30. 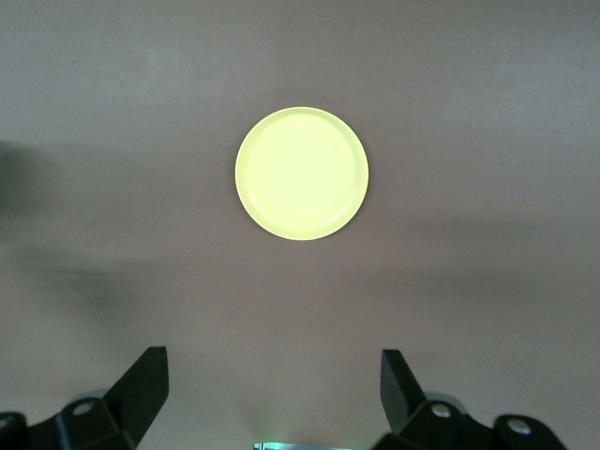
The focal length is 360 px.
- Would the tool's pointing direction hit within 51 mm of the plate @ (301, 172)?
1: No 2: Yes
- 1
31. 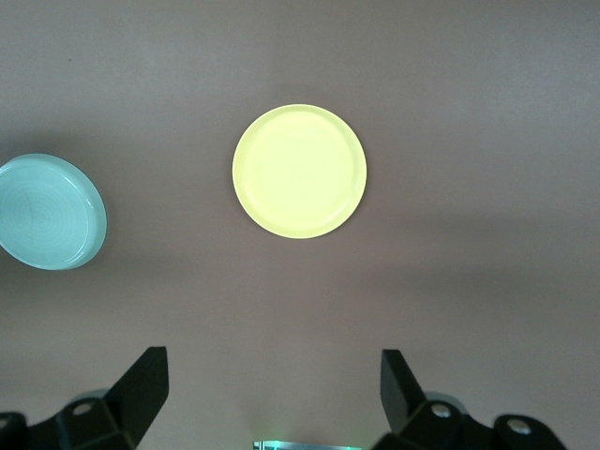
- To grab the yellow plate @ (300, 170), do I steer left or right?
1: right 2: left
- 1
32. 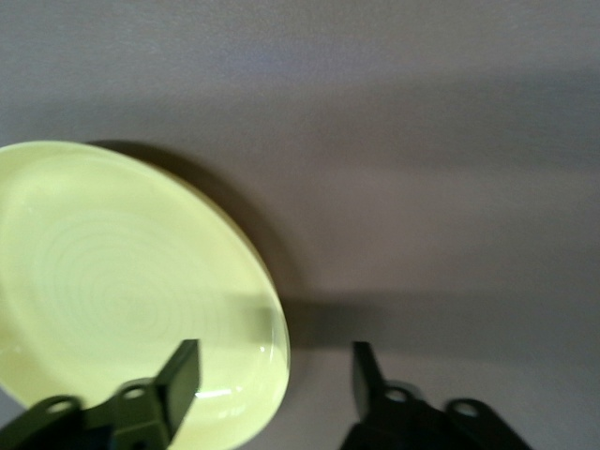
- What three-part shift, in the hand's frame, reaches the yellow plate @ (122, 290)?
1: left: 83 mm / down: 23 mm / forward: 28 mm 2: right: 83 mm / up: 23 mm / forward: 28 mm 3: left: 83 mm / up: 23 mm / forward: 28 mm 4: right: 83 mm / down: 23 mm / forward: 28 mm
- 3
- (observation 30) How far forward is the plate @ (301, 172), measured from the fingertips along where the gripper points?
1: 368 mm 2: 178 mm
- 1
